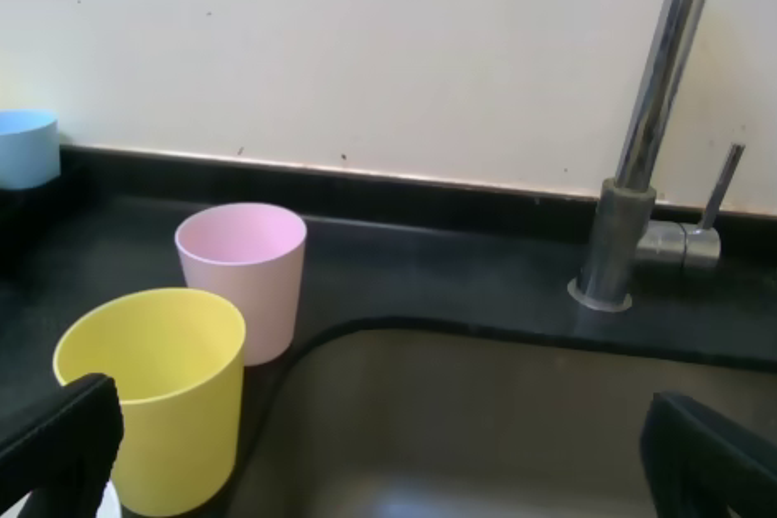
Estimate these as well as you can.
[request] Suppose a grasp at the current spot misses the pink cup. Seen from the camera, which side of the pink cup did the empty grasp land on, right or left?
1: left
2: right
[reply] 2
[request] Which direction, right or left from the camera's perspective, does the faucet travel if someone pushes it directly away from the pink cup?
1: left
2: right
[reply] 2
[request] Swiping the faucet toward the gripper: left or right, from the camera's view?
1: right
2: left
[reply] 2
